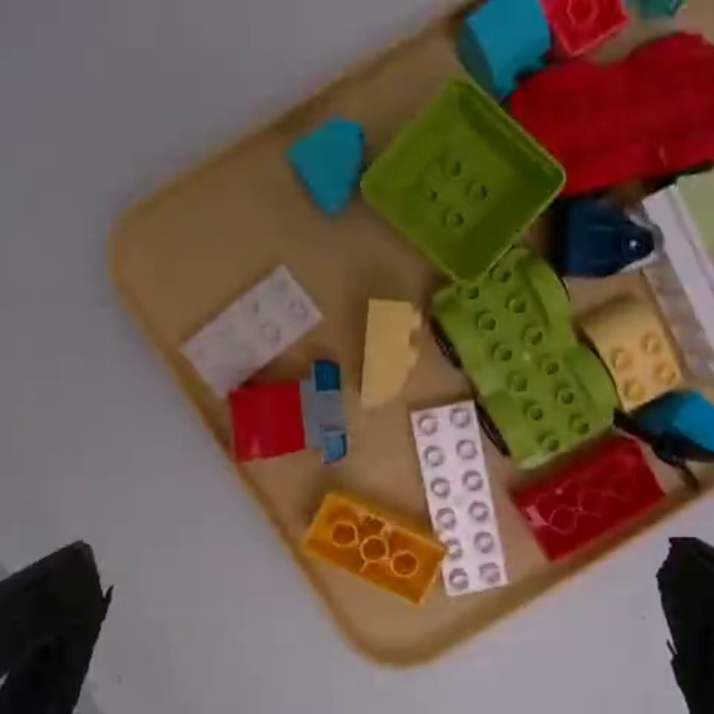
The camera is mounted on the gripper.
Own-frame vertical end effector shift toward the green box at <461, 182>: up
left/right shift for the orange brick at <374, 548>: left 0.4 cm
fingertips → the long white brick at <458, 499>: 19.8 cm
sideways move to the green box at <461, 182>: right 3.5 cm
axial distance tip to the orange brick at <374, 548>: 13.9 cm
